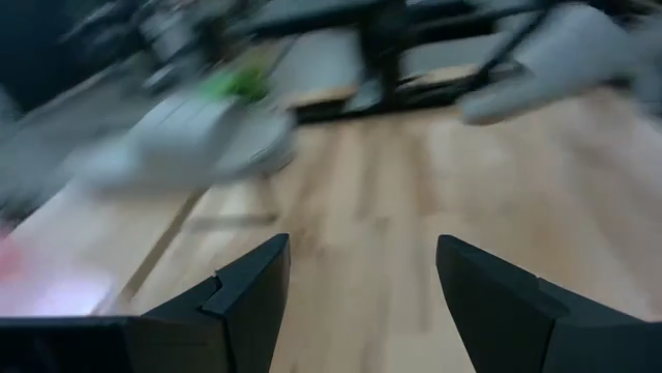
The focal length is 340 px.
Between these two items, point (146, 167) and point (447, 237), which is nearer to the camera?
point (447, 237)

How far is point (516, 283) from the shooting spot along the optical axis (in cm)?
7.1

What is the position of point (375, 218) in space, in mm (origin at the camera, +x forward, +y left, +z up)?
(444, -55, -38)

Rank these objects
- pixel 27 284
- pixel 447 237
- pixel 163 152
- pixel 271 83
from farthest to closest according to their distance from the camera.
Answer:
pixel 271 83
pixel 163 152
pixel 27 284
pixel 447 237

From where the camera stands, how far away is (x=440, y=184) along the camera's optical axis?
0.463m

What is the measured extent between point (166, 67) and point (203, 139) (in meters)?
4.534

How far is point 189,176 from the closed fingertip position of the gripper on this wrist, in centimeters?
23.5

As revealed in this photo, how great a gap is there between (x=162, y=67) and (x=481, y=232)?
463.3cm

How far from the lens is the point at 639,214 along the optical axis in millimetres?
353

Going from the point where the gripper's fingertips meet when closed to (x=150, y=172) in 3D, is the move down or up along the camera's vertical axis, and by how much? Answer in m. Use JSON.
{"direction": "up", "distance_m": 0.035}

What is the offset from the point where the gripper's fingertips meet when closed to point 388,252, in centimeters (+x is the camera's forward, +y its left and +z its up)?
(28.5, -5.4, -5.5)

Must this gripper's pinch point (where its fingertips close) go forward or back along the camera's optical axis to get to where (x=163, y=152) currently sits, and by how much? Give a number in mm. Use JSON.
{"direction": "forward", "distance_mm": 178}

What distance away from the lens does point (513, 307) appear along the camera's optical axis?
6.7 cm

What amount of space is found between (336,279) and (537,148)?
341 mm

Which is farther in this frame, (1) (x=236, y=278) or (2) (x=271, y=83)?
(2) (x=271, y=83)

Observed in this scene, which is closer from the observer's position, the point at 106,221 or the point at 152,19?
the point at 106,221

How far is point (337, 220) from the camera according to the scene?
1.498 ft

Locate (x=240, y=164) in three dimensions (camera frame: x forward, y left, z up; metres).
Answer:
(0.289, 0.081, 0.022)

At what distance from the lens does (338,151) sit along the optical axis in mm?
590

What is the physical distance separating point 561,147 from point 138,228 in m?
0.527

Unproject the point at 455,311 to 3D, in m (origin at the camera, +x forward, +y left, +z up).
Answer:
(0.093, -0.034, -0.034)

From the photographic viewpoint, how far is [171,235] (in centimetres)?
28.3

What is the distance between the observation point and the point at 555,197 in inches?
15.69

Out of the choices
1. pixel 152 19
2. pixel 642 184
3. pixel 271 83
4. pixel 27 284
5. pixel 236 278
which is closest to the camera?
pixel 236 278

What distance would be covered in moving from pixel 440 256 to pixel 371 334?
9.84 inches

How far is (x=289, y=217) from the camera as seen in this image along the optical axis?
1.595 feet

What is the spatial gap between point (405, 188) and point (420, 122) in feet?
0.585
